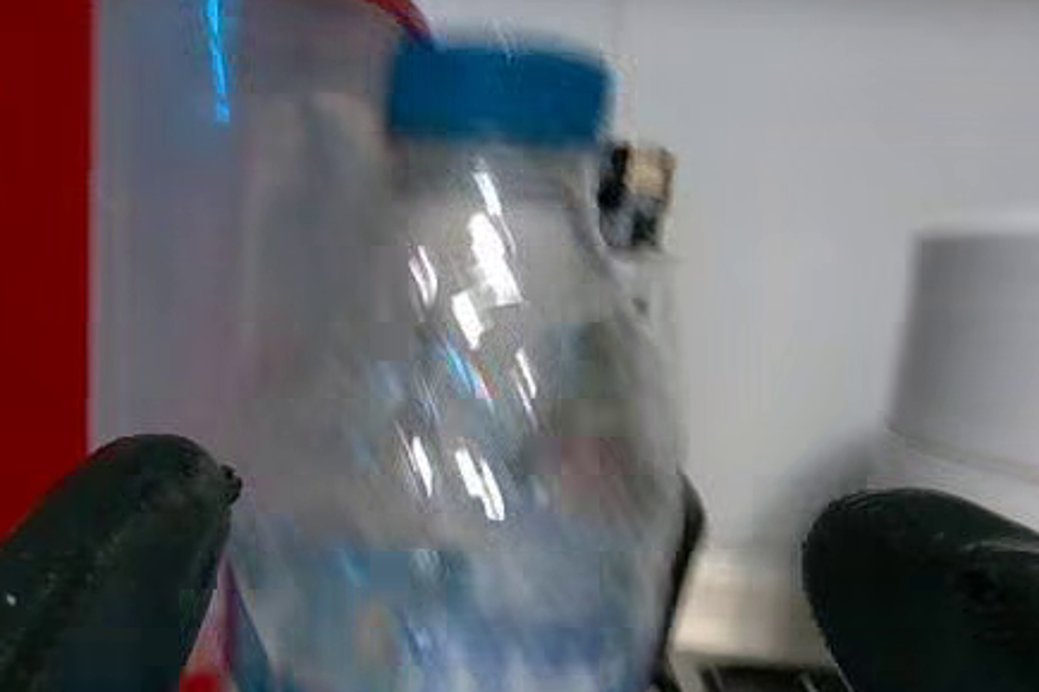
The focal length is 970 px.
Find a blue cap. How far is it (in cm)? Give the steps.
Location: (507, 91)
Endpoints: (392, 85), (606, 98)
Apparent span = √((606 − 392)² + (98 − 85)²) = 214 px
Real span ≈ 2.6 cm
Distance = focal length × real span ÷ apparent span = 970 × 2.6 ÷ 214 = 11.8 cm
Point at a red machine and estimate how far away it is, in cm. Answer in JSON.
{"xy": [56, 113], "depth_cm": 25.6}
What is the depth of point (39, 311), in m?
0.265
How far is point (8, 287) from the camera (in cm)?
26.4
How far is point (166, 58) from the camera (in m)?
0.258
